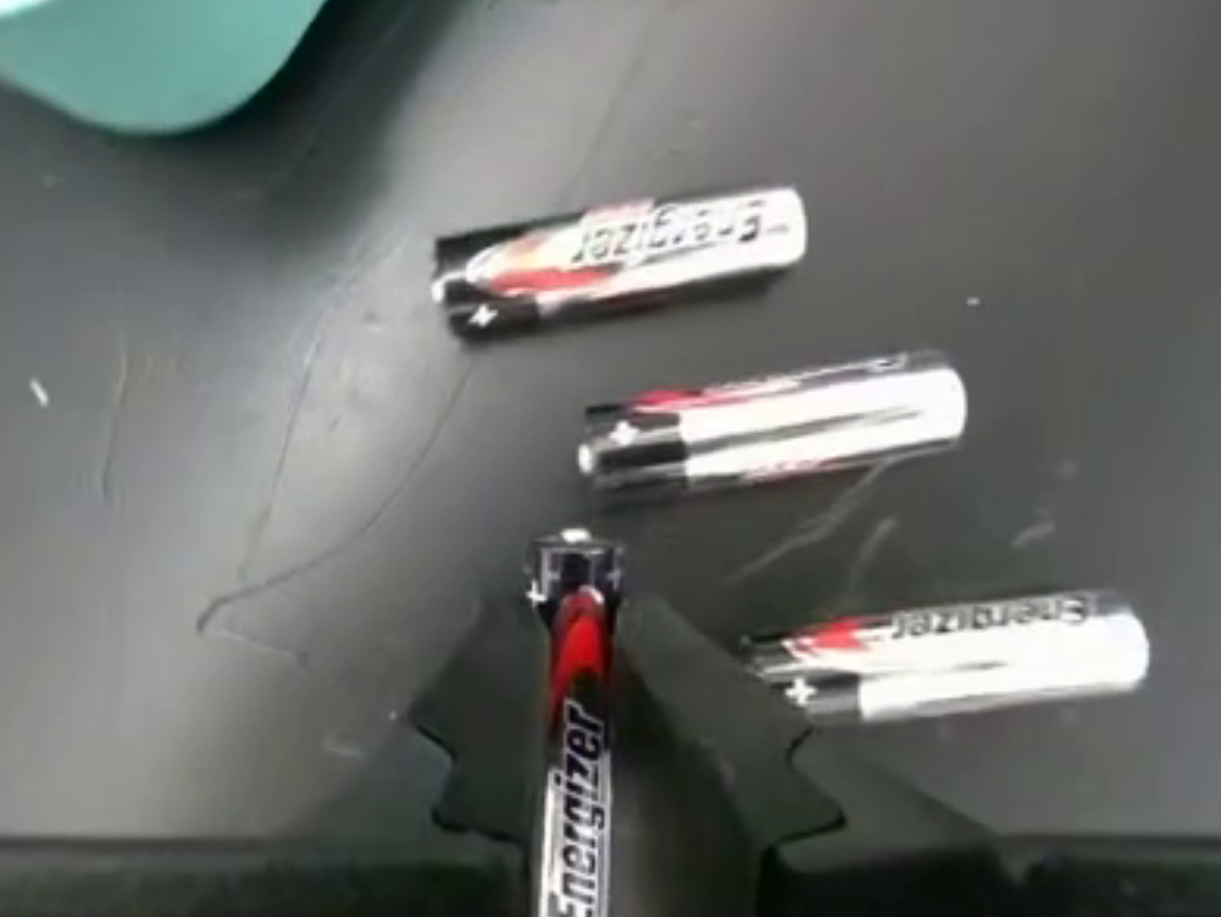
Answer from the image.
- What's the real length of the dark battery @ 630,255, longest dimension? Give it in cm. Leave out the unit.
= 5
- Who is nearer to the camera, the dark battery @ 630,255 or the teal rectangular plastic tray?
= teal rectangular plastic tray
- Does the dark battery @ 630,255 surpass 3 cm in width?
= no
